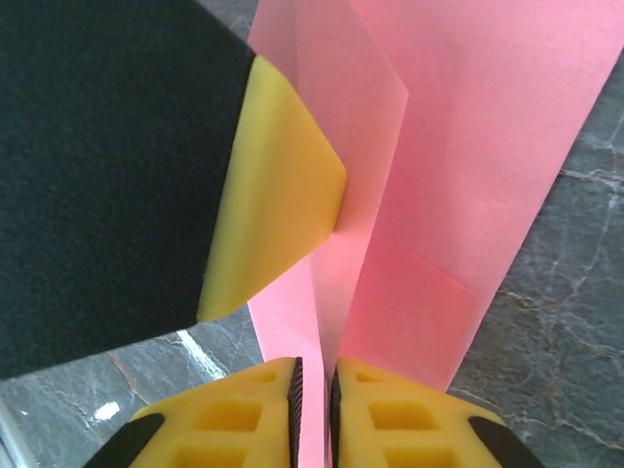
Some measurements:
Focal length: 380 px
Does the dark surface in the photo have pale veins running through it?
Yes, the dark surface has pale veins running through it.
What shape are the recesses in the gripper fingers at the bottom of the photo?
The recesses are roughly rectangular.
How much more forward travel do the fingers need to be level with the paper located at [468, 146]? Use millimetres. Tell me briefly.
Still 18 millimeters.
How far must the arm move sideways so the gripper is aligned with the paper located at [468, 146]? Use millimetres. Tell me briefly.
It's 35 millimeters right.
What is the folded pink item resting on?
The folded pink item is on a dark grey, marble-like surface.
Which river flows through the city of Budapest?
The Danube
